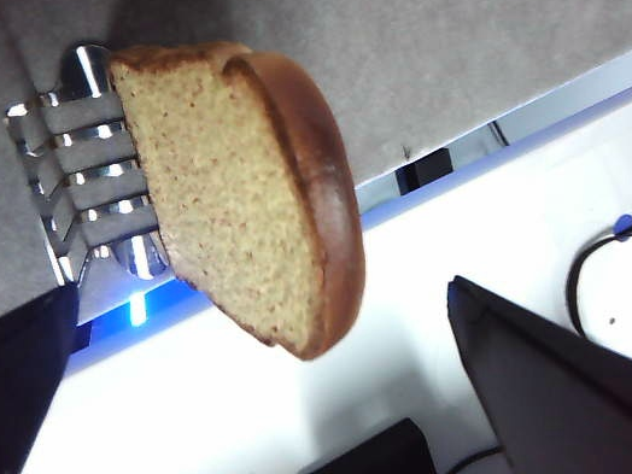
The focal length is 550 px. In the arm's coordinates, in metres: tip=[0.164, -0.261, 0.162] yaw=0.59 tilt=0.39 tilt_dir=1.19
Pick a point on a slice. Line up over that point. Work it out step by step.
Slice: pixel (233, 191)
Going straight down, the gripper lands at: (191, 222)
Error right in the picture ≈ 0.007 m
Error up in the picture ≈ 0.018 m
Picture right, in the arm's axes = (cos(yaw), sin(yaw)) = (cos(0.59), sin(0.59)) = (0.831, 0.556)
Picture up, in the arm's axes = (-sin(yaw), cos(yaw)) = (-0.556, 0.831)
Move = error right × picture right + error up × picture up = 0.007 × (0.831, 0.556) + 0.018 × (-0.556, 0.831) = (-0.004, 0.019) m
Target = tip + move = (0.164, -0.261) + (-0.004, 0.019) = (0.160, -0.242) m
Length of the move = √((-0.004)² + 0.019²) = 0.019 m
Already lined up (within 0.02 m)? 0.019 < 0.02, so yes
